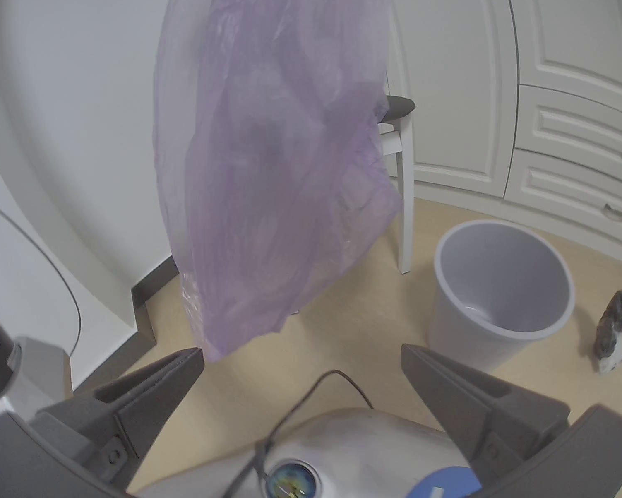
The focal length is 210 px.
When you look at this photo, can you tell me which of the two, the spot at 271,422 or the spot at 458,125, is positioned farther away from the camera that took it?
the spot at 458,125

When you look at this photo, can you tell me which of the two, the spot at 178,304 or the spot at 255,366, is positioned farther away from the camera that took it?
the spot at 178,304

When you look at this photo, can you tell me which of the two, the spot at 405,258 or the spot at 387,346, is positioned farther away from the camera that took it?
the spot at 405,258

How far is the spot at 271,422 to the spot at 405,258?
51 cm

Say the depth of the spot at 447,68.
43 cm

